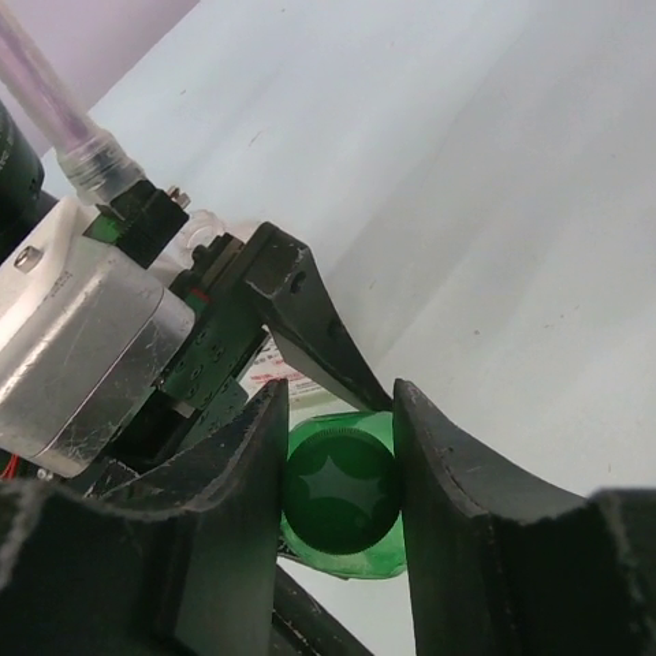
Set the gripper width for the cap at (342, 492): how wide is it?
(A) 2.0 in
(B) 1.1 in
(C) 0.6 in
(B) 1.1 in
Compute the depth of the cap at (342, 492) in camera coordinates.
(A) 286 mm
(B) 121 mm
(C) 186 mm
(B) 121 mm
